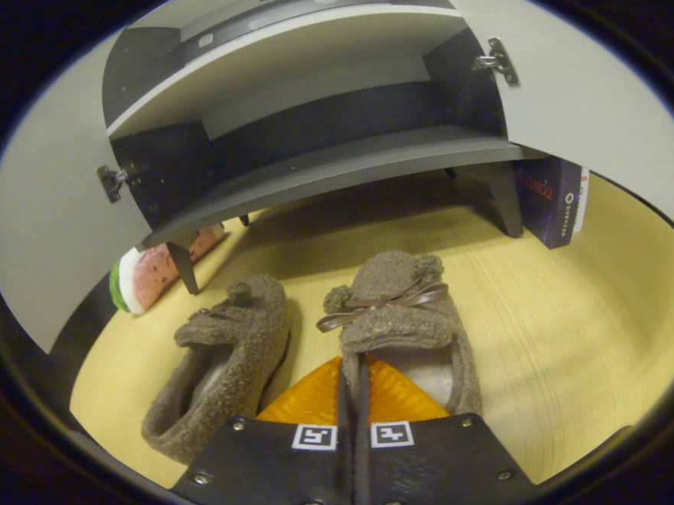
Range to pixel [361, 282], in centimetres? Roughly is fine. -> 17 cm.
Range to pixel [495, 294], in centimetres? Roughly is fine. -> 19 cm.
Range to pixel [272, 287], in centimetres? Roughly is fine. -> 23 cm.
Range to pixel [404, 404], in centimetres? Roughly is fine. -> 8 cm.
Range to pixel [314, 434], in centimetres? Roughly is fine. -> 6 cm.
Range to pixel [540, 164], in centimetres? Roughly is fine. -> 17 cm.
